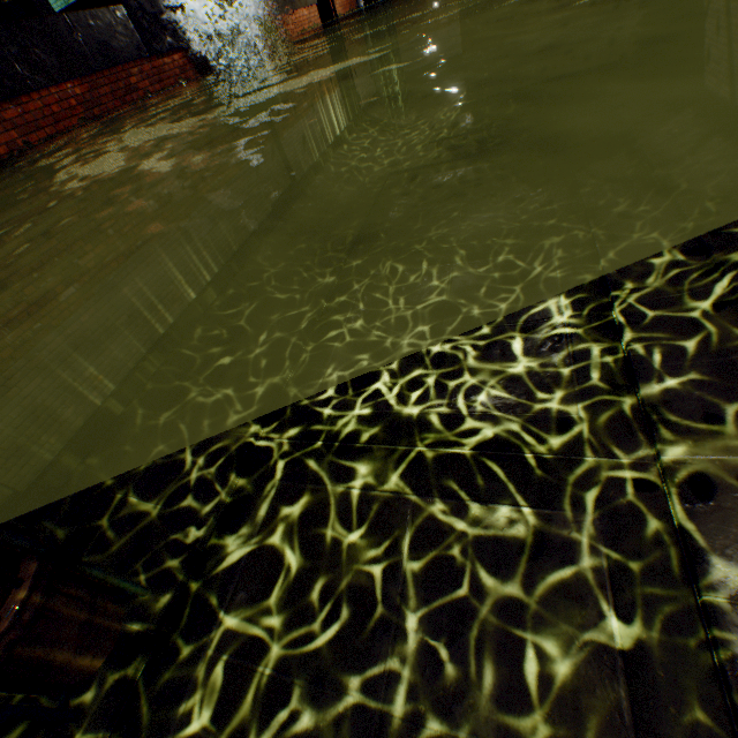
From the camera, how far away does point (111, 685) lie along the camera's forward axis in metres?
3.70

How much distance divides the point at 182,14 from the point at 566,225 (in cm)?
863

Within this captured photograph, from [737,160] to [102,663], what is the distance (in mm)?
10976

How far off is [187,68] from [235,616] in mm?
9702

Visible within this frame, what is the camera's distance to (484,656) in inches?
129

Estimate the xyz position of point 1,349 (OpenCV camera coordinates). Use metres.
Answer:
(-4.65, -0.24, 4.68)

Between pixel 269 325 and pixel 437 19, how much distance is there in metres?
20.1

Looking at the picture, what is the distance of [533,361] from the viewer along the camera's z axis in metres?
5.34

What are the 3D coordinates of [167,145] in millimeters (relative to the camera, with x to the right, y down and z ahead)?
(-3824, -4240, 7012)

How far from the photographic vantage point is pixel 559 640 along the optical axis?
3.18 m

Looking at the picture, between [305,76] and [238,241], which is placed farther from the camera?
[305,76]

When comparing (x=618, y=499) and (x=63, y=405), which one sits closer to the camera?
(x=618, y=499)

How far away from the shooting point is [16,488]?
15.7 ft

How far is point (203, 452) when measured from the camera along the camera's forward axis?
5.51 m

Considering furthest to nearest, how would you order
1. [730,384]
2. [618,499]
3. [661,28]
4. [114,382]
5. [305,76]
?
[305,76], [661,28], [114,382], [730,384], [618,499]

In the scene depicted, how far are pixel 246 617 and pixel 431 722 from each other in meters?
2.10

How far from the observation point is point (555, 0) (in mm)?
9945

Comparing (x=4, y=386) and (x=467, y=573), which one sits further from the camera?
(x=4, y=386)

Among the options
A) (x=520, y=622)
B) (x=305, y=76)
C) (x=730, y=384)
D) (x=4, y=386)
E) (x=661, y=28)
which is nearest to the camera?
(x=520, y=622)

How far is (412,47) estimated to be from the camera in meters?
19.0

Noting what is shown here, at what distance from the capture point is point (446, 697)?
3156 millimetres

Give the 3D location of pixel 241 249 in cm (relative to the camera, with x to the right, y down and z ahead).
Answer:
(-299, -280, 866)

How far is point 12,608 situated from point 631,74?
1626cm
